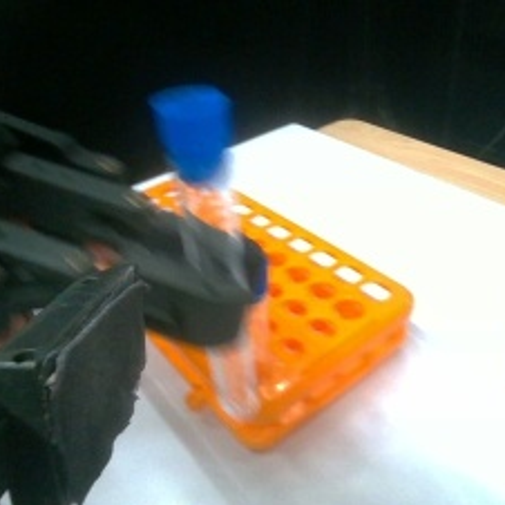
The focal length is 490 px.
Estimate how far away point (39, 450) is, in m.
0.064
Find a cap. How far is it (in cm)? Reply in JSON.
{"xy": [191, 106], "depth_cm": 10.6}
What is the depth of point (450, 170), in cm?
52.6
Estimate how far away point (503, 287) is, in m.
0.348
